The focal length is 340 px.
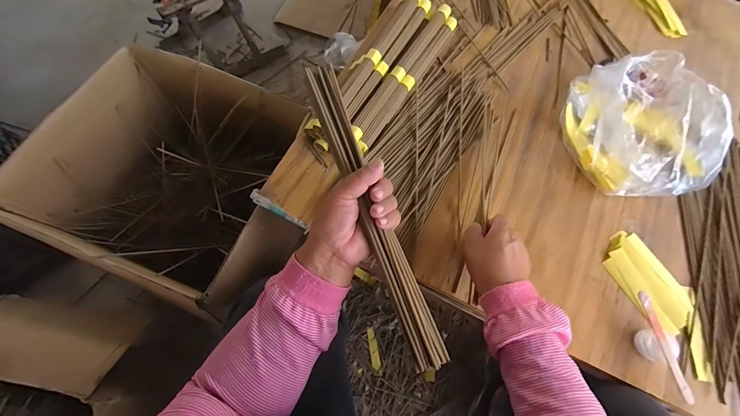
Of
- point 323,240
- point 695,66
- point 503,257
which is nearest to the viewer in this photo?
point 323,240

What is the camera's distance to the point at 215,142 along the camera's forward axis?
0.622m

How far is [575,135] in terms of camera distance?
508mm

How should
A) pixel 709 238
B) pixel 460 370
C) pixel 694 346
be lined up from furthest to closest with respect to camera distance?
pixel 460 370
pixel 709 238
pixel 694 346

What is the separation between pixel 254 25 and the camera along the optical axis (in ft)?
4.071

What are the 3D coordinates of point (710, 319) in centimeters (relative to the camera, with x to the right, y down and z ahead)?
(43.0, 14.1, 42.3)

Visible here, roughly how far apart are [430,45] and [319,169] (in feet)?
0.938

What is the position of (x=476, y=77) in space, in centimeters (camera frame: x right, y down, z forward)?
(17.6, -21.6, 55.4)

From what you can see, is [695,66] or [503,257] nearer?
[503,257]

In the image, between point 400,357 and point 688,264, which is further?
point 400,357

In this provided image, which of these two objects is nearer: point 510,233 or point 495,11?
point 510,233

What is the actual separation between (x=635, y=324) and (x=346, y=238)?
0.393m

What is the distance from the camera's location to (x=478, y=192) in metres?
0.485

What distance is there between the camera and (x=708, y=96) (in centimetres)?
47.7

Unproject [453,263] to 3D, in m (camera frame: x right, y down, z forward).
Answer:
(0.112, 0.075, 0.449)

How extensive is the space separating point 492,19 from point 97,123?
0.751 m

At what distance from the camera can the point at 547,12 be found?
616mm

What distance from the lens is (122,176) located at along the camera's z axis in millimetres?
711

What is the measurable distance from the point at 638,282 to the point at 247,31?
1.202 m

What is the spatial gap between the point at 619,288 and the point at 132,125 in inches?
34.74

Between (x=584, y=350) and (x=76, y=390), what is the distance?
2.061 ft

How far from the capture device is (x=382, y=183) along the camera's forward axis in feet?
1.085

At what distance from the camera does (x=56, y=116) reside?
55.4cm
